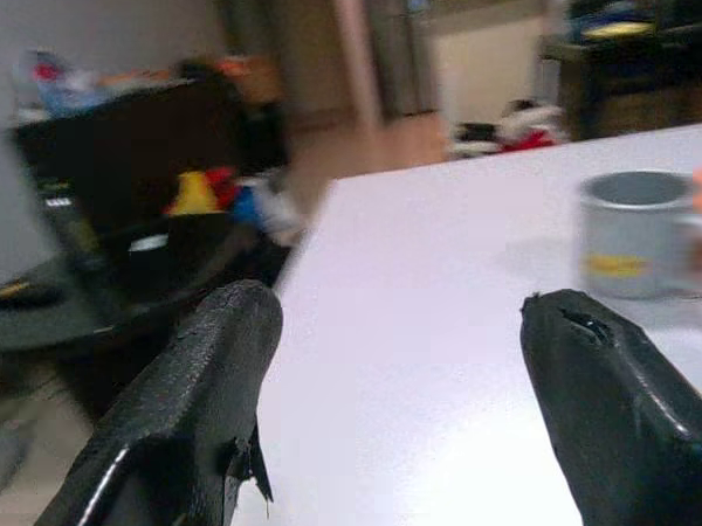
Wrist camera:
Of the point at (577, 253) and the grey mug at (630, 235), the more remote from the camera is the point at (577, 253).
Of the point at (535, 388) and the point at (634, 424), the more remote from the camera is the point at (535, 388).
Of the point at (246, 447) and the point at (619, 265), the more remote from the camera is the point at (619, 265).
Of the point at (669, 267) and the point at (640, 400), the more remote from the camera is the point at (669, 267).
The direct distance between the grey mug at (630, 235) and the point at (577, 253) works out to 10.0 centimetres.
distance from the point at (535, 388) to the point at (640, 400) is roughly 3.3 centimetres
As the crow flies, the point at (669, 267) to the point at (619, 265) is 3.4 centimetres.
